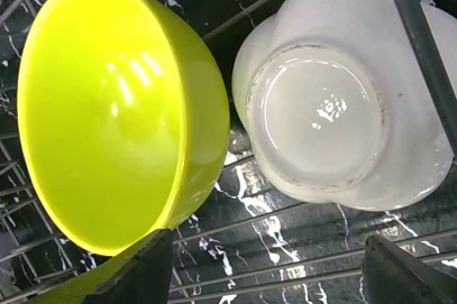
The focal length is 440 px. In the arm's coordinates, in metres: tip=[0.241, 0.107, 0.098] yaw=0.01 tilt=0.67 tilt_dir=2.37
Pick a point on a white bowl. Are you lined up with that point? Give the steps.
White bowl: pixel (336, 109)
Going straight down, the gripper lands at: (352, 163)
Offset right in the picture ≈ 0.014 m (measured parallel to the ground, though from here the point appears left of the landing spot)
Offset up in the picture ≈ 0.043 m
Picture right, in the arm's axes = (cos(yaw), sin(yaw)) = (cos(0.01), sin(0.01)) = (1.000, 0.010)
Picture up, in the arm's axes = (-sin(yaw), cos(yaw)) = (-0.010, 1.000)
Move = offset right * picture right + offset up * picture up = 0.014 * (1.000, 0.010) + 0.043 * (-0.010, 1.000) = (0.014, 0.043) m
Goal = tip + move = (0.241, 0.107) + (0.014, 0.043) = (0.255, 0.150) m
Distance to move = sqrt(0.014^2 + 0.043^2) = 0.045 m
Lined up (within 0.02 m)? 0.045 >= 0.02, so no
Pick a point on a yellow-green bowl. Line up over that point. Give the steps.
Yellow-green bowl: pixel (124, 114)
Going straight down, the gripper lands at: (352, 163)
Offset right in the picture ≈ -0.101 m
Offset up in the picture ≈ 0.024 m
Picture right, in the arm's axes = (cos(yaw), sin(yaw)) = (cos(0.01), sin(0.01)) = (1.000, 0.010)
Picture up, in the arm's axes = (-sin(yaw), cos(yaw)) = (-0.010, 1.000)
Move = offset right * picture right + offset up * picture up = -0.101 * (1.000, 0.010) + 0.024 * (-0.010, 1.000) = (-0.101, 0.023) m
Goal = tip + move = (0.241, 0.107) + (-0.101, 0.023) = (0.140, 0.130) m
Distance to move = sqrt((-0.101)^2 + 0.023^2) = 0.104 m
Lined up before the move (within 0.02 m)? 0.104 >= 0.02, so no
